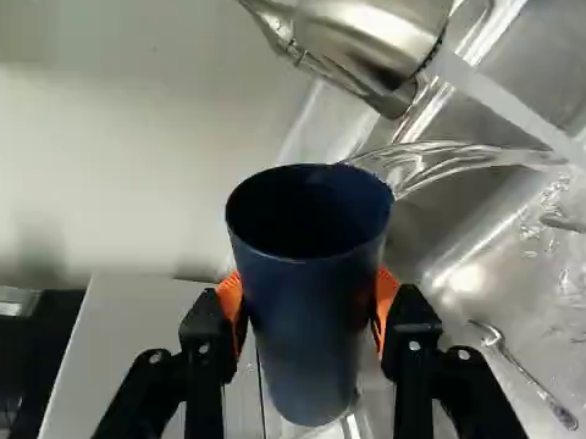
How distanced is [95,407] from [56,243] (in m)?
0.322

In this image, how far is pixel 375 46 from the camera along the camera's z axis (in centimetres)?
13.4

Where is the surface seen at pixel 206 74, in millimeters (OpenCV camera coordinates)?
(-119, -200, 412)

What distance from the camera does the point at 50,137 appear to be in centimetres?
43.5

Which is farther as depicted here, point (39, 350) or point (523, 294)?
point (39, 350)

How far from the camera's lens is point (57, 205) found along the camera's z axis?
0.510m

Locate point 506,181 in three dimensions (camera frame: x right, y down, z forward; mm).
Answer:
(300, -54, 397)

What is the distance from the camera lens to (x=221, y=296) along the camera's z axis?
156 millimetres

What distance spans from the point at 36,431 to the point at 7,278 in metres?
0.364

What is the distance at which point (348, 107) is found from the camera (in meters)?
0.445

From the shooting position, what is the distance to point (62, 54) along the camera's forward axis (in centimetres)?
37.0

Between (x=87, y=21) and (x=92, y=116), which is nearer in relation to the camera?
(x=87, y=21)

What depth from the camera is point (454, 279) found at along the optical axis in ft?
1.538

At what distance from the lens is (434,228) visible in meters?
0.447

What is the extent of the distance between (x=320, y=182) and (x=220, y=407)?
110mm

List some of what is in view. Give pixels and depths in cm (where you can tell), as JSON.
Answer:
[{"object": "navy cup", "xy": [311, 339]}, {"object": "faucet", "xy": [375, 22], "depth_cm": 13.0}, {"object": "stream", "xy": [558, 138]}]

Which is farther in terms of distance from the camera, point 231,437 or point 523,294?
point 231,437

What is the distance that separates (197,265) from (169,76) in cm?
40.2
